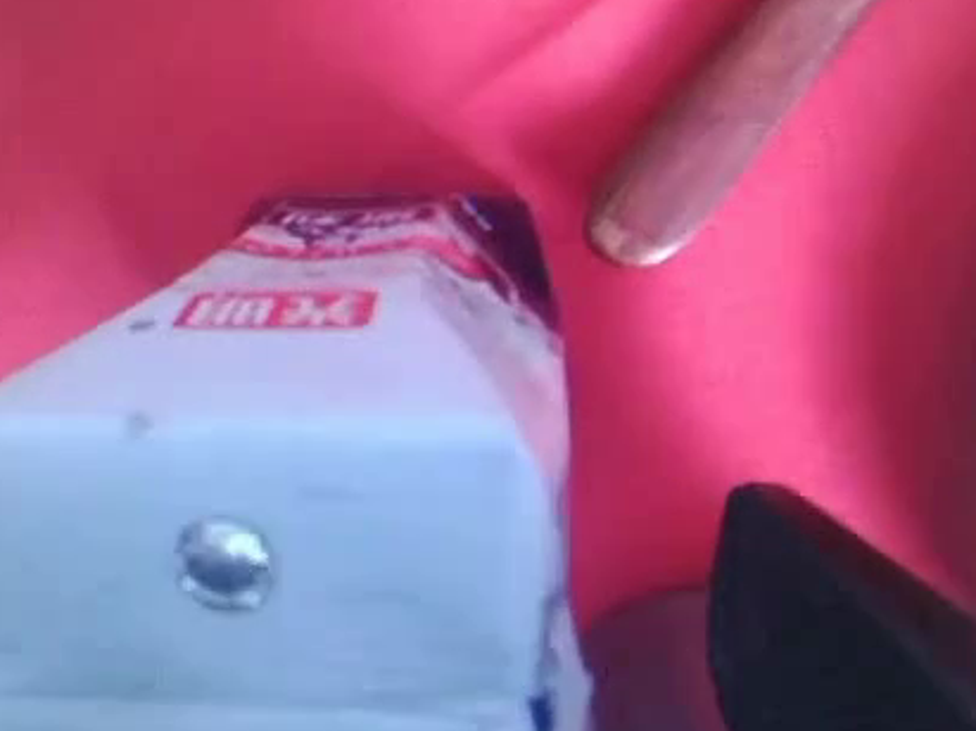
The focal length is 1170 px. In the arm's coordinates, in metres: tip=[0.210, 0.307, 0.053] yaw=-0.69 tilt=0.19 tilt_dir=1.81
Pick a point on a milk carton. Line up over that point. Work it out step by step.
Milk carton: pixel (295, 528)
Going straight down, the gripper lands at: (373, 568)
Offset right in the picture ≈ -0.001 m
Offset up in the picture ≈ 0.022 m
Picture right, in the arm's axes = (cos(yaw), sin(yaw)) = (cos(-0.69), sin(-0.69)) = (0.771, -0.637)
Picture up, in the arm's axes = (-sin(yaw), cos(yaw)) = (0.637, 0.771)
Move = offset right × picture right + offset up × picture up = -0.001 × (0.771, -0.637) + 0.022 × (0.637, 0.771) = (0.013, 0.018) m
Target = tip + move = (0.210, 0.307) + (0.013, 0.018) = (0.223, 0.325) m
Distance to move = √(0.013² + 0.018²) = 0.022 m
Already lined up (within 0.02 m)? 0.022 ≥ 0.02, so no
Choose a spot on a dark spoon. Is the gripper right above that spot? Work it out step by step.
Dark spoon: pixel (815, 29)
Going straight down, the gripper lands at: (373, 568)
Offset right in the picture ≈ 0.052 m
Offset up in the picture ≈ 0.051 m
Picture right, in the arm's axes = (cos(yaw), sin(yaw)) = (cos(-0.69), sin(-0.69)) = (0.771, -0.637)
Picture up, in the arm's axes = (-sin(yaw), cos(yaw)) = (0.637, 0.771)
Move = offset right × picture right + offset up × picture up = 0.052 × (0.771, -0.637) + 0.051 × (0.637, 0.771) = (0.073, 0.006) m
Target = tip + move = (0.210, 0.307) + (0.073, 0.006) = (0.283, 0.313) m
Distance to move = √(0.073² + 0.006²) = 0.073 m
Lined up (within 0.02 m)? 0.073 ≥ 0.02, so no
